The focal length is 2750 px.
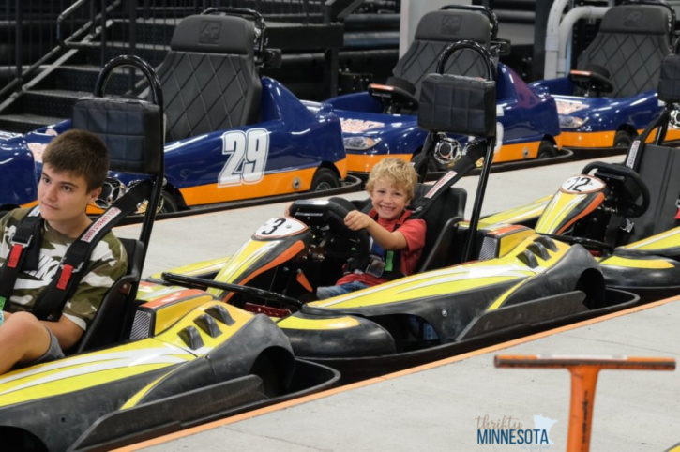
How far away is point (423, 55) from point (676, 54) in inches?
259

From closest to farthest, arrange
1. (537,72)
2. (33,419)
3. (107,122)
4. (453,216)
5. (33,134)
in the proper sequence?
(33,419) < (107,122) < (453,216) < (33,134) < (537,72)

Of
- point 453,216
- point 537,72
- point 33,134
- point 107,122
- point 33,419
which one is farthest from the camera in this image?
point 537,72

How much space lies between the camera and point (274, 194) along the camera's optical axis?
1585 centimetres

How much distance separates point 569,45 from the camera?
24.0 metres

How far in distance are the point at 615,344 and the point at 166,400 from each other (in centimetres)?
250

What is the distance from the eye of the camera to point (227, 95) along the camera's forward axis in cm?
1589

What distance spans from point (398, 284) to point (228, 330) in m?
1.72

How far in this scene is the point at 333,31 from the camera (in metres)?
21.4

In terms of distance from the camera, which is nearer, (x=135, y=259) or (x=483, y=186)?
(x=135, y=259)

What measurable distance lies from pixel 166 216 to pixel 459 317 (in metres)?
5.38

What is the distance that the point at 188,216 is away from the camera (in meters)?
14.4

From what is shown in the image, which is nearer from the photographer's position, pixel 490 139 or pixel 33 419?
pixel 33 419

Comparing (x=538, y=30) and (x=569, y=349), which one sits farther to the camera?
(x=538, y=30)

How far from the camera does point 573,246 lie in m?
10.4

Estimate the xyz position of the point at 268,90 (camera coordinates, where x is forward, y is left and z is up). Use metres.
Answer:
(15.91, 0.41, 0.78)

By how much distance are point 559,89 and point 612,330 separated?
12.8 m

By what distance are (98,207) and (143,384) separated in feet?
22.6

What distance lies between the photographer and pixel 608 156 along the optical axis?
20.6 meters

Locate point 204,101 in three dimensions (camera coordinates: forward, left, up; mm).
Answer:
(16109, 790, 727)

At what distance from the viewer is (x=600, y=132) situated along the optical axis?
2061 centimetres

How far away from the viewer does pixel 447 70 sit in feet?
62.5

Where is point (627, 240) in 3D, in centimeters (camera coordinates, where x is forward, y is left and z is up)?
(1213, -127, -6)
